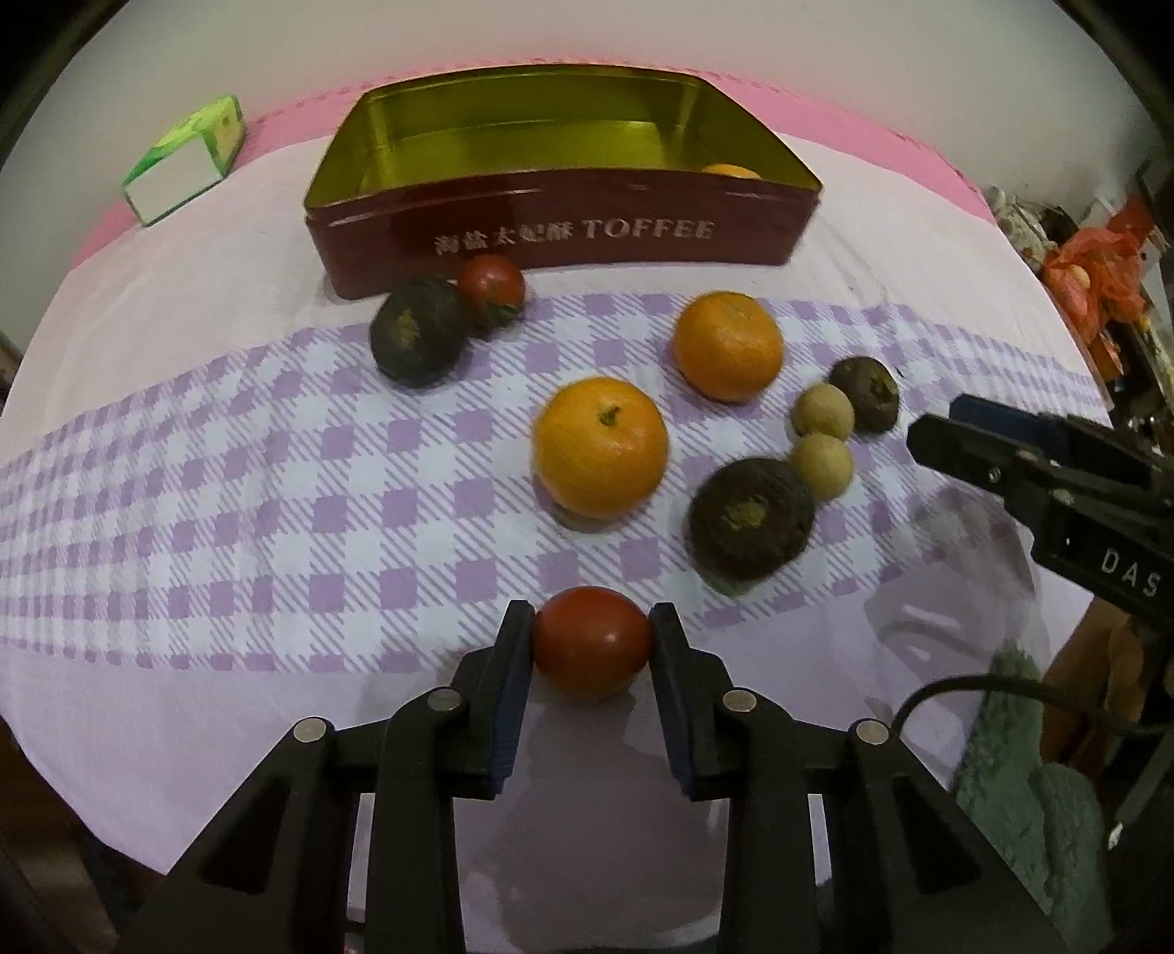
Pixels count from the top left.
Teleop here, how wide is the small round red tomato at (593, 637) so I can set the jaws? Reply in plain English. 2.9 cm, roughly.
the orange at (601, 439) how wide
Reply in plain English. roughly 3.9 cm
